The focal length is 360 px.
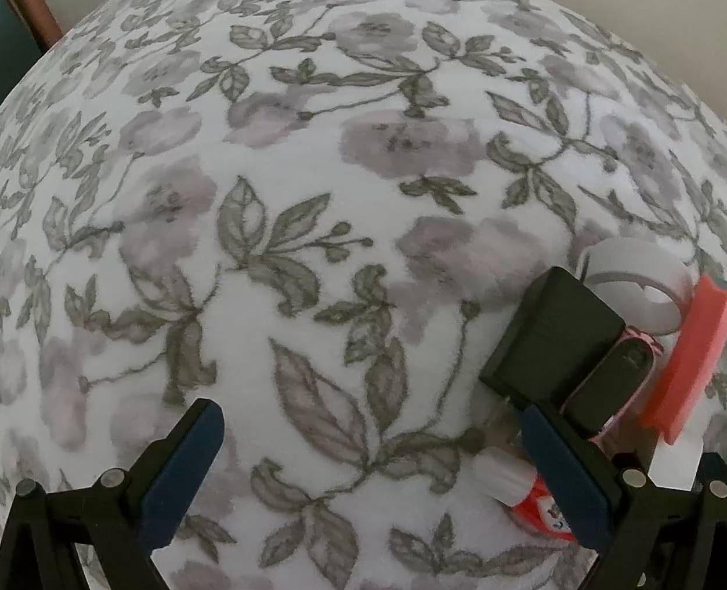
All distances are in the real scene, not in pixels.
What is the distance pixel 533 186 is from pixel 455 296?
0.077 m

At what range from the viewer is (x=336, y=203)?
0.165m

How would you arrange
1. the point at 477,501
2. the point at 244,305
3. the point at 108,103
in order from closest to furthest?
the point at 477,501, the point at 244,305, the point at 108,103

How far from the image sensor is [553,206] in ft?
0.531

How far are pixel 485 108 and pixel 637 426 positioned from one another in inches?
7.52

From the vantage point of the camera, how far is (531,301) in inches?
5.17

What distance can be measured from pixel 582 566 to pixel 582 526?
10.4cm

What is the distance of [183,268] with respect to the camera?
0.158m

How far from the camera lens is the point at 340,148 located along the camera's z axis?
6.87 inches

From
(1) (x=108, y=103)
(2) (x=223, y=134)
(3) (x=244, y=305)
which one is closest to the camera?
(3) (x=244, y=305)

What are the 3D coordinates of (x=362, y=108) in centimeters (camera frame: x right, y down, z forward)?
(-0.1, -10.6, 18.4)

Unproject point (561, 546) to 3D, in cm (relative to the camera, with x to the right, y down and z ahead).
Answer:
(9.2, 11.7, 11.6)

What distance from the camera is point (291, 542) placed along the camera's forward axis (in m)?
0.122

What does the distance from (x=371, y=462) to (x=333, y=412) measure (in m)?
0.026

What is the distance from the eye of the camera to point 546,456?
8.7cm

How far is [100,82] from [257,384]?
316 millimetres

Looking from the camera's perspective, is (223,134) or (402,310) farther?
(223,134)

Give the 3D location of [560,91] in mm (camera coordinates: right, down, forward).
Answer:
(136, -142, 190)

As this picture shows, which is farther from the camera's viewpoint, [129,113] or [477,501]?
[129,113]

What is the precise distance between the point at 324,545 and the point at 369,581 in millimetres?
26

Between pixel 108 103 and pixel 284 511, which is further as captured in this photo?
pixel 108 103

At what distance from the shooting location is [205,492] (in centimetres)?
12.8

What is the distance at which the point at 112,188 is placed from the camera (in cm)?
17.5
